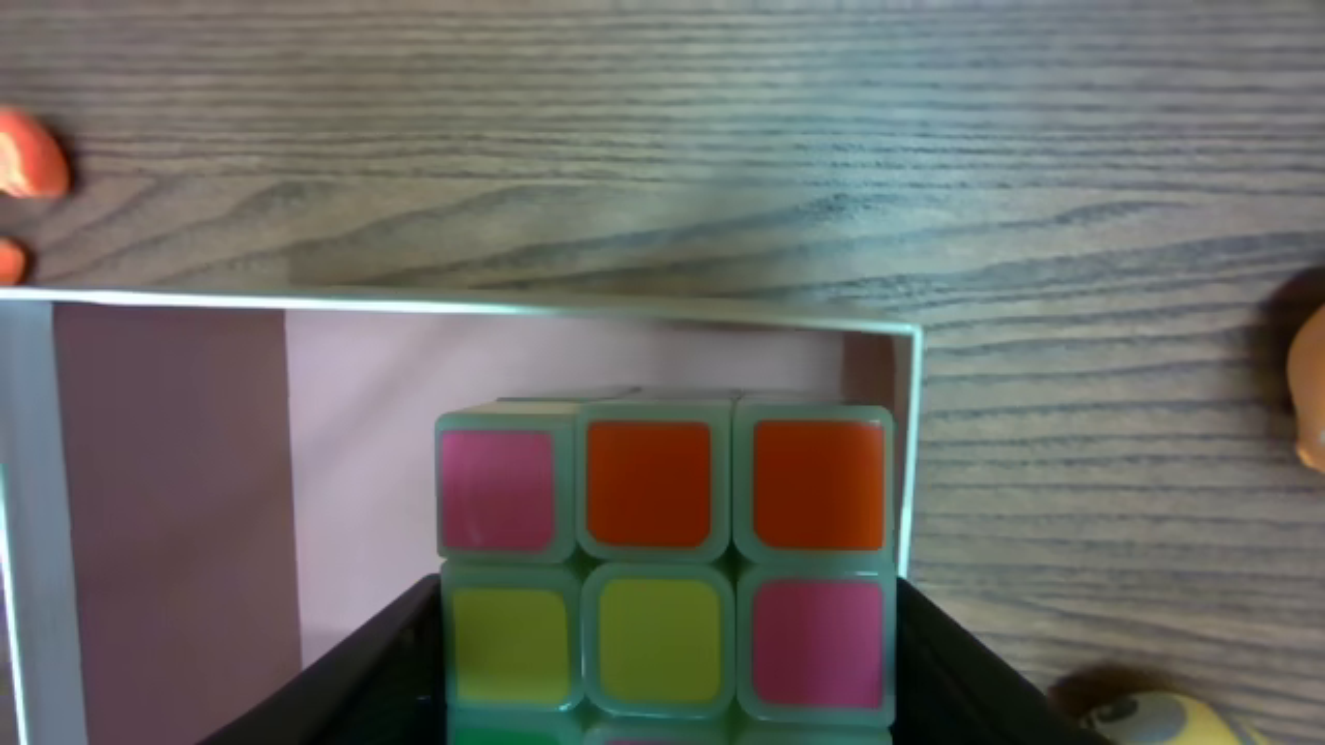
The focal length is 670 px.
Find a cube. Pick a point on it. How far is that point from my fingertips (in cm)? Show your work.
Where the fingertips would meet: pixel (655, 616), depth ≈ 9.5 cm
Cube: pixel (659, 607), depth ≈ 8.1 cm
Forward = object depth - fingertip depth = 8.1 - 9.5 = -1.4 cm
Right of the fingertips ≈ 0.1 cm
Down from the fingertips ≈ -0.6 cm
Total distance = √(forward² + right² + down²) = √((-1.4)² + 0.1² + (-0.6)²) = 1.5 cm
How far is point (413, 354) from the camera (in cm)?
22.5
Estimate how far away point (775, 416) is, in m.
0.080
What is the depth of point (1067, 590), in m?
0.203
